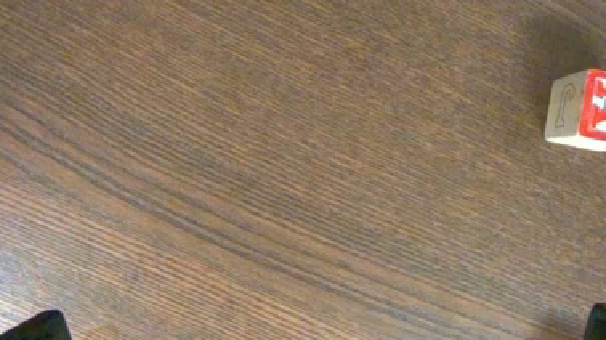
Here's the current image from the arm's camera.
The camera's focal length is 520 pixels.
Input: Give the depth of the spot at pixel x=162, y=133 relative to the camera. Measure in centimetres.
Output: 23.9 cm.
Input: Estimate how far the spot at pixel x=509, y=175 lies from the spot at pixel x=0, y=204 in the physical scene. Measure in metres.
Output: 0.231 m.
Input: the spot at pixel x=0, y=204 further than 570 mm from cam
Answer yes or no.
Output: No.
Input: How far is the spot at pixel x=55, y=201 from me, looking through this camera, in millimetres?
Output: 238 mm.
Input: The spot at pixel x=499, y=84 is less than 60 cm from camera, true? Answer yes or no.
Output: Yes.
